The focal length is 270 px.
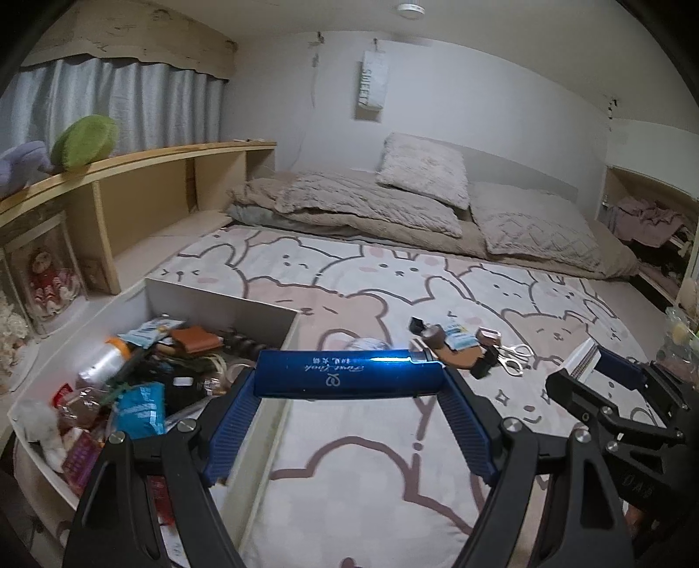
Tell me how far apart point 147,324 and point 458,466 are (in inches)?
18.36

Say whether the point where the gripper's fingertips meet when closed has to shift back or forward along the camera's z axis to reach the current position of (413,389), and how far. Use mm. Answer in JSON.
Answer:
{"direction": "back", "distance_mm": 26}

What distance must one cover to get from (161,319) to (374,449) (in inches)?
13.88

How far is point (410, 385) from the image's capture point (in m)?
0.10

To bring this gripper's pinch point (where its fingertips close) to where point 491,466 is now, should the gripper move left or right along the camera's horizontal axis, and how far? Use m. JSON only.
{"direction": "right", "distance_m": 0.042}

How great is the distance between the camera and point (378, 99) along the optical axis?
92.9 cm

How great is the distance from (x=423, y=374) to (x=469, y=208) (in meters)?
1.14

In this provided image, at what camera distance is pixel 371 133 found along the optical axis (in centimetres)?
109.4

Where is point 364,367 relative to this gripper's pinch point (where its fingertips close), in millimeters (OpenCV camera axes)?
(8, -7, -23)

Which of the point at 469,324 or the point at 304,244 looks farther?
the point at 304,244

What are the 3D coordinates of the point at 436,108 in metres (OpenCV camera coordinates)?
(0.423, -0.901, 0.978)

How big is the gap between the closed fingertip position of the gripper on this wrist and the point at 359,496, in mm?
199

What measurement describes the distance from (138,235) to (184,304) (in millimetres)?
622

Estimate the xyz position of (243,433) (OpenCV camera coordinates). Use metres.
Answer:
(-0.040, 0.051, 0.089)

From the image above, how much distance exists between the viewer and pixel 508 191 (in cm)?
98.7

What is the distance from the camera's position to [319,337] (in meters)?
0.47

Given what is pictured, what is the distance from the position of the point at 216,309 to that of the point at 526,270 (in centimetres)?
97.6

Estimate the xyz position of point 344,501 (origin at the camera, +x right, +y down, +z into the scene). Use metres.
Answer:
(-0.003, 0.209, 0.222)

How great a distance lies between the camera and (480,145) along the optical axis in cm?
104.1

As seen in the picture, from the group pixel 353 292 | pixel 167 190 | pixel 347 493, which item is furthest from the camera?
pixel 167 190

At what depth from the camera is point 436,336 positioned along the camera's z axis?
0.45 metres

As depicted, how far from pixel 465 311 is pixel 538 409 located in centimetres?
28.9

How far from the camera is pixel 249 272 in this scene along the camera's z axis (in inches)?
24.55

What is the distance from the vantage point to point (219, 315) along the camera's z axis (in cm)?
33.6

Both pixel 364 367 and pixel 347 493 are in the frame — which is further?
pixel 347 493

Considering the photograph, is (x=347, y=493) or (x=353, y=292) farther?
(x=353, y=292)

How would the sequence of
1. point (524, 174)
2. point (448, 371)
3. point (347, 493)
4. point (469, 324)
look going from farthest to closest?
1. point (524, 174)
2. point (469, 324)
3. point (347, 493)
4. point (448, 371)
